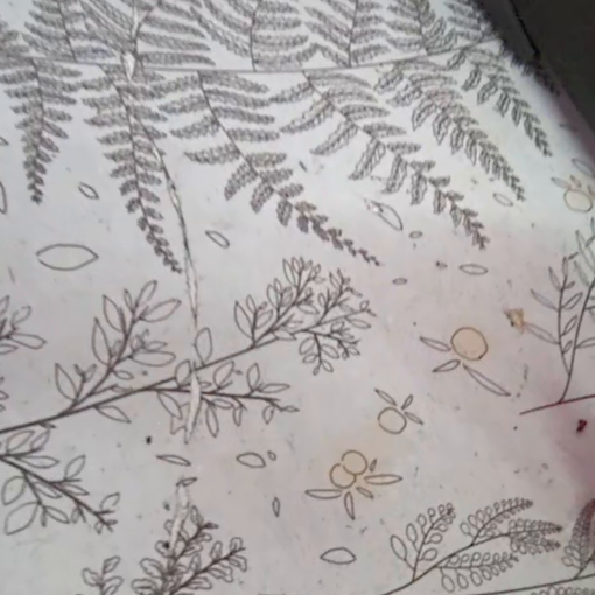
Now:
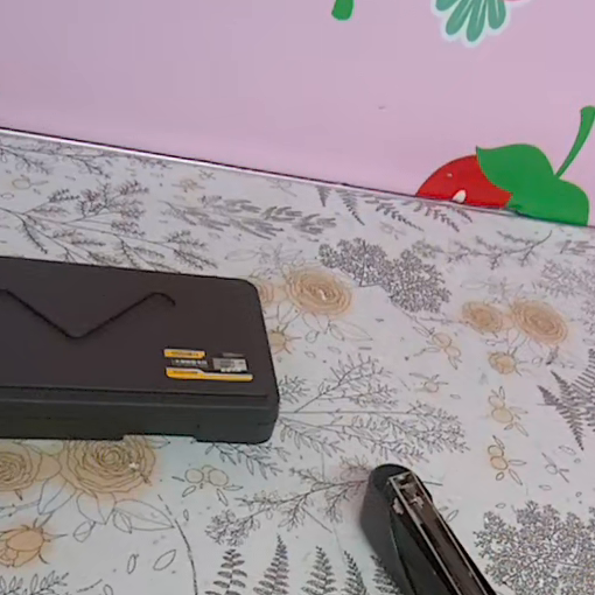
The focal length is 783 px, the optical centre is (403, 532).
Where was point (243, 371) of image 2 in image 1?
out of view
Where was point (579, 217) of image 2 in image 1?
out of view
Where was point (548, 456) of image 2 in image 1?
out of view
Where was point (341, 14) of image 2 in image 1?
out of view
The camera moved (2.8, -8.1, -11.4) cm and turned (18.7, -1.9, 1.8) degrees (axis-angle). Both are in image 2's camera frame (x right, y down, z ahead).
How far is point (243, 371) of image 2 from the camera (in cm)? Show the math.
Same point in image 1: out of view, so can't triangulate
Depth by eye ~ 36.9 cm
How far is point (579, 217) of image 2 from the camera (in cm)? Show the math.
Same point in image 1: out of view, so can't triangulate
Depth by eye ~ 64.4 cm
